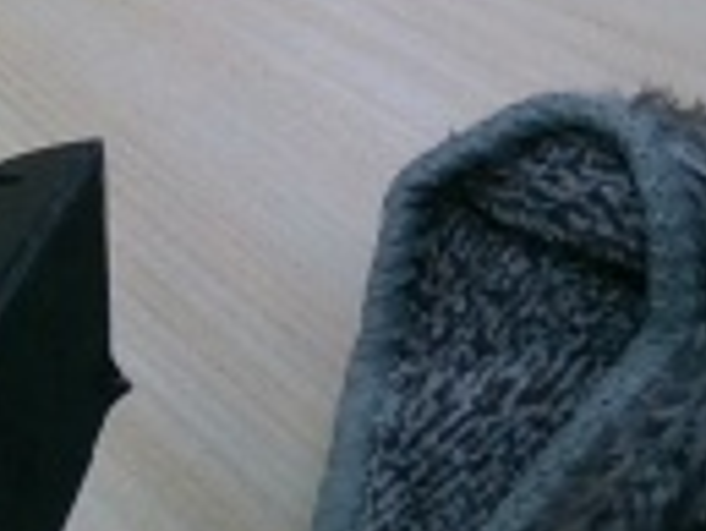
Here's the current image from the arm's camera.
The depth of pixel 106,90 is 17.6 centimetres.
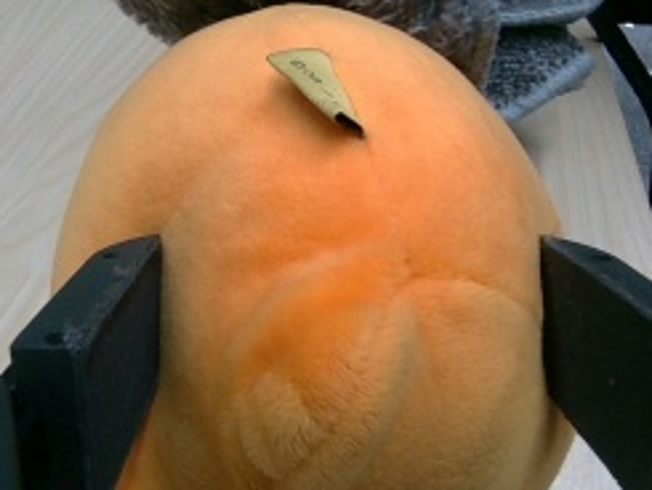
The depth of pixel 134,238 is 9.0 centimetres.
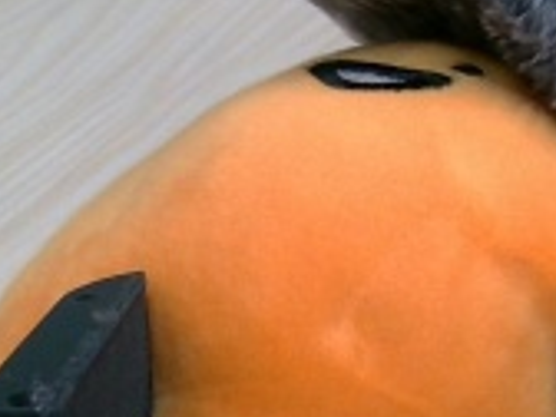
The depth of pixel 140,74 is 30.8 centimetres.
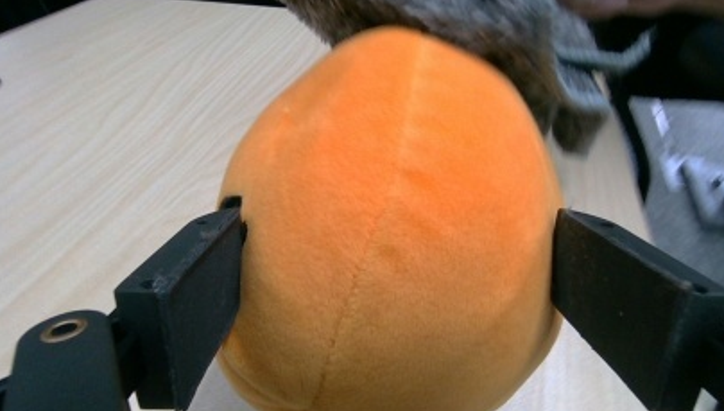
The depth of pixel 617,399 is 14.6 centimetres.
